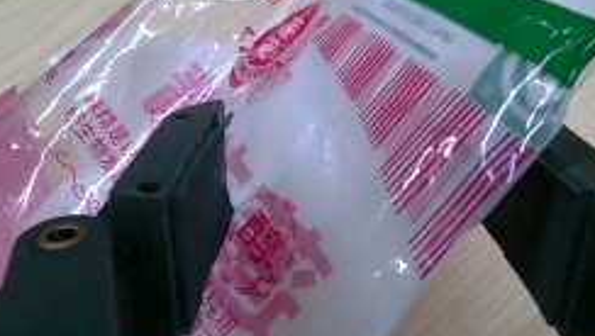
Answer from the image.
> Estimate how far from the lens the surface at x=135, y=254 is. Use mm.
78
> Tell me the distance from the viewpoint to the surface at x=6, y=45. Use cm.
24.5
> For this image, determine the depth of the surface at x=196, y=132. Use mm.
93
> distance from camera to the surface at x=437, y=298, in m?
0.147
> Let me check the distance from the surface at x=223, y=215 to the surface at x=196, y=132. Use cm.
1.7
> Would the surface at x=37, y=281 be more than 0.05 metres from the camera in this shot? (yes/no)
yes
